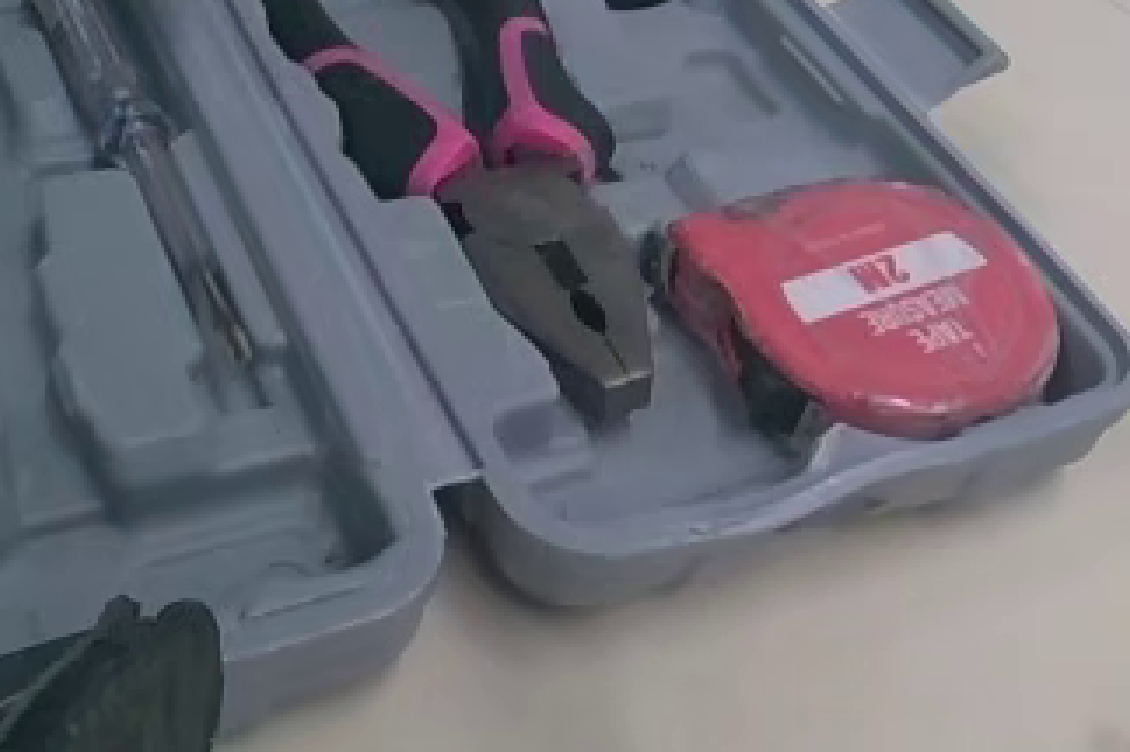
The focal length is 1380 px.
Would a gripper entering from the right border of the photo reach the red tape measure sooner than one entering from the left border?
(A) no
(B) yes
B
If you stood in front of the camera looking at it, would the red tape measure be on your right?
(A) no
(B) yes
A
